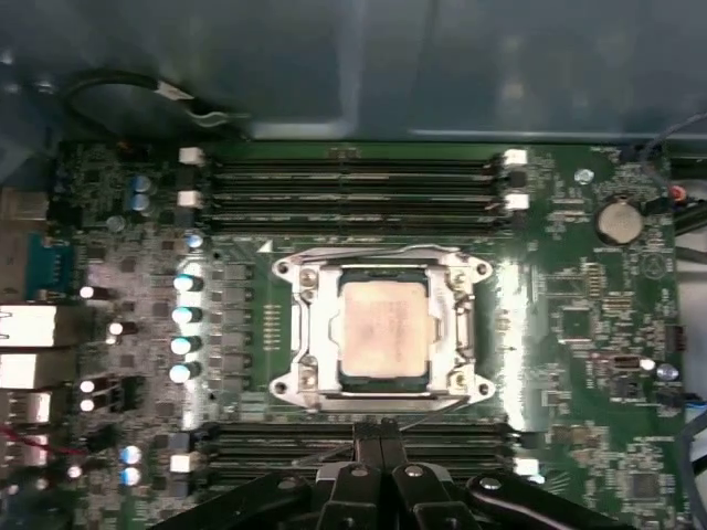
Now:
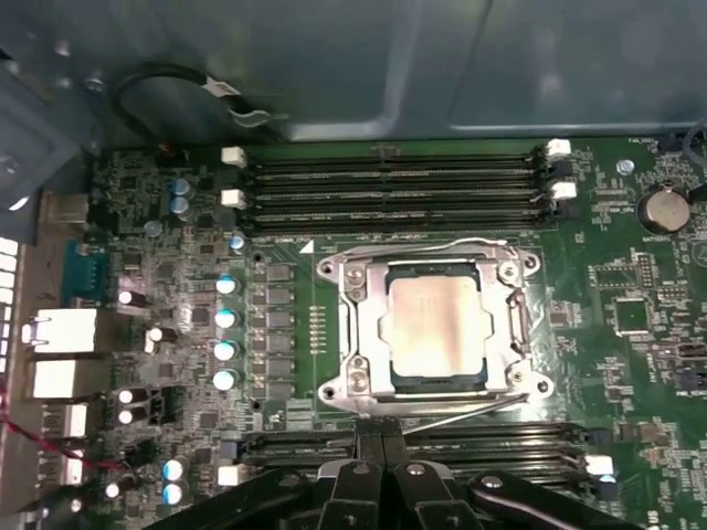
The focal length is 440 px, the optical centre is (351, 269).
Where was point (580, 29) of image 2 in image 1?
[526, 52]
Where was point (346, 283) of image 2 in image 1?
[299, 284]
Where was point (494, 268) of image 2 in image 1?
[445, 275]
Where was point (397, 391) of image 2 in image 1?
[344, 389]
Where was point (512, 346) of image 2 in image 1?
[456, 350]
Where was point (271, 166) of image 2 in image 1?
[231, 165]
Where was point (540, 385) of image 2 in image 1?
[481, 388]
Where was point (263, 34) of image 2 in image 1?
[207, 47]
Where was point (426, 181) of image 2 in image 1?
[384, 185]
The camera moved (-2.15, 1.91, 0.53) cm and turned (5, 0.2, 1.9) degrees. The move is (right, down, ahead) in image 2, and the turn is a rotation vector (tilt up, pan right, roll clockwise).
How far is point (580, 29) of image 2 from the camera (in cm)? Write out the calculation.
In image 1: (526, 52)
Lens distortion: small
With the camera's turn undone = (526, 52) rotated by (-5, -0.2, -1.9) degrees = (511, 93)
Shift in x = 511 - 580 = -69 px
Pixels from centre = 511 - 351 = 160 px
Depth = (focal length * move right - pixels from centre * move ahead) / shift = (440 * (-2.15) - 160 * 0.53) / (-69) = (-946 - 84.8) / (-69) = -1030.8 / (-69) = 14.9 cm
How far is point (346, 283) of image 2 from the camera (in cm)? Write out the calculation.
In image 1: (299, 284)
Lens distortion: small
With the camera's turn undone = (299, 284) rotated by (-5, -0.2, -1.9) degrees = (298, 324)
Shift in x = 298 - 346 = -48 px
Pixels from centre = 298 - 351 = -53 px
Depth = (focal length * move right - pixels from centre * move ahead) / shift = (440 * (-2.15) - (-53) * 0.53) / (-48) = (-946 - (-28.09)) / (-48) = -917.91 / (-48) = 19.1 cm
